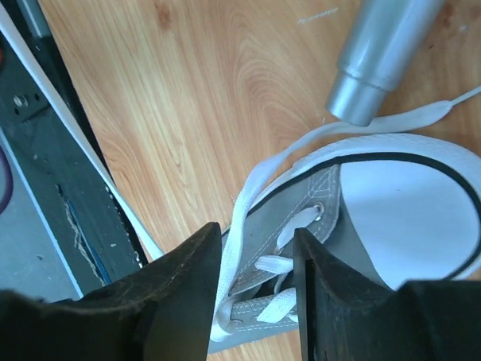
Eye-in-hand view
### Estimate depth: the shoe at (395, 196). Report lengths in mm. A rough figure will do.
146

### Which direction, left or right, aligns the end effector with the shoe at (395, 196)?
right

